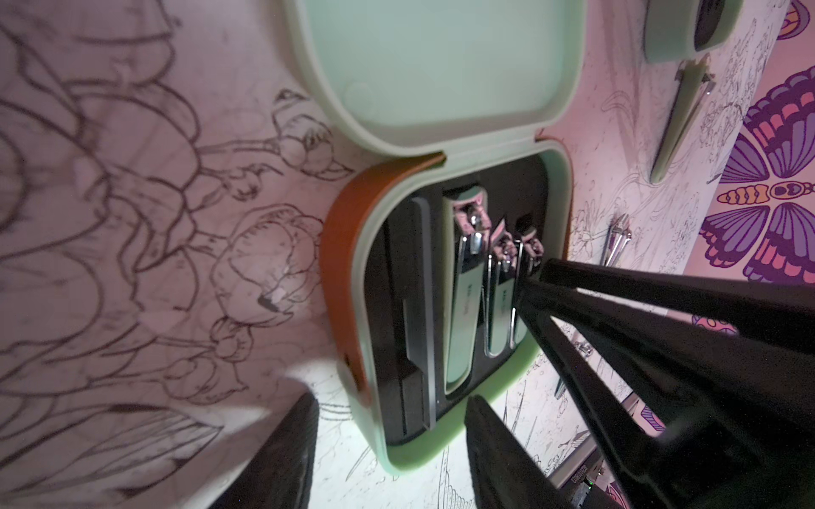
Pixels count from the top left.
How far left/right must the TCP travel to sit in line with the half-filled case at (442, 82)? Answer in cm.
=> 1.3 centimeters to the right
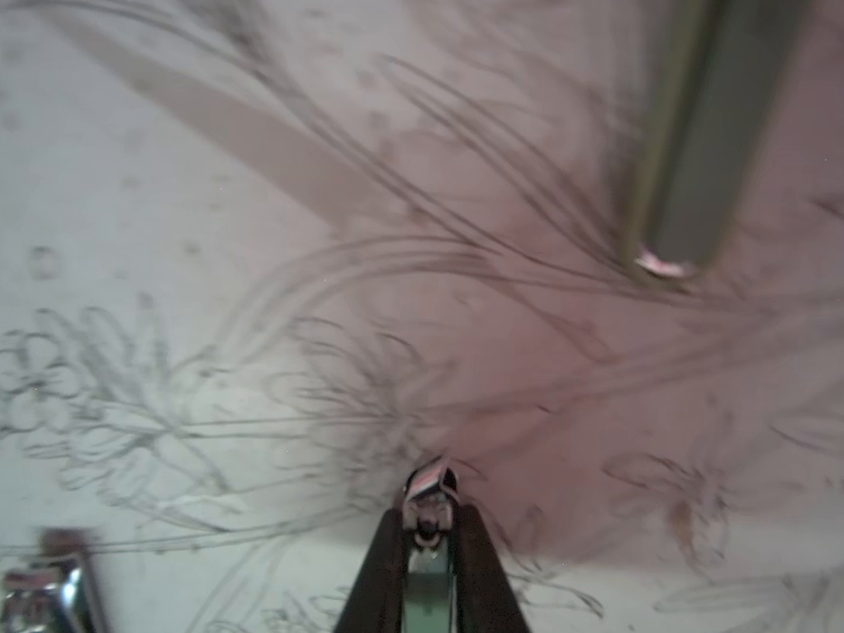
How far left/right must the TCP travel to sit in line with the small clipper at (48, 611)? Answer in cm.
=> 8.8 centimeters to the left
